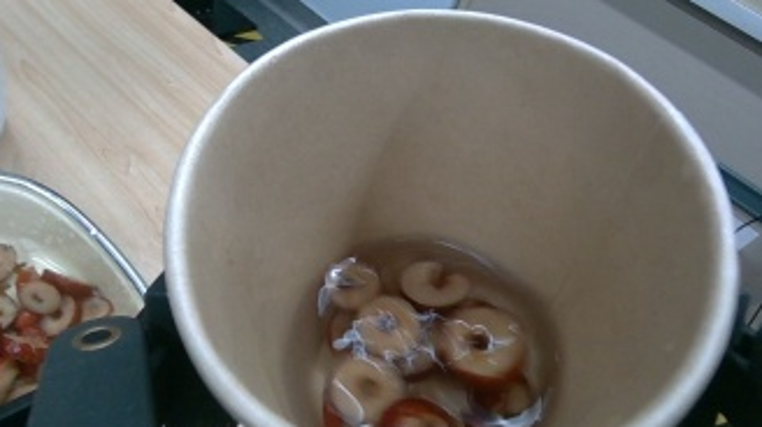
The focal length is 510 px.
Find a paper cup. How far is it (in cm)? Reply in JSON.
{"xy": [456, 228], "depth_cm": 14.6}
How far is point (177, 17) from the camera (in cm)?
54.4
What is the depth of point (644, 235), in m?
0.086
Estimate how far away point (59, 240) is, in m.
0.204
